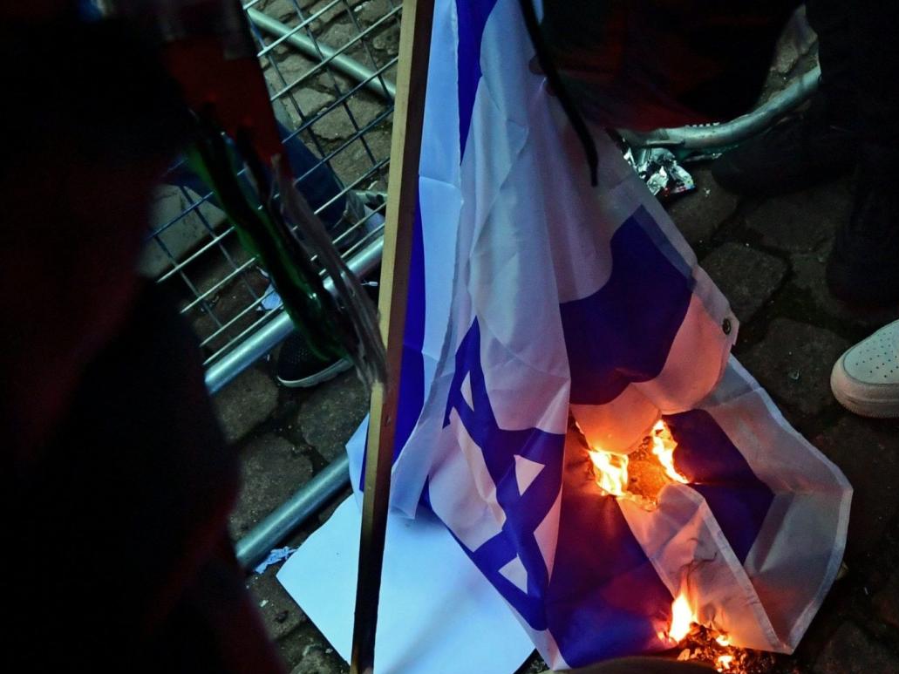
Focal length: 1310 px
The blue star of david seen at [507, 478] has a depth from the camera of 126 cm.
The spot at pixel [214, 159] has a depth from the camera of 91 cm.
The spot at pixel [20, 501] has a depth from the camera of 77 cm.
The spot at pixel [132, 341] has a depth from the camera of 82 cm.
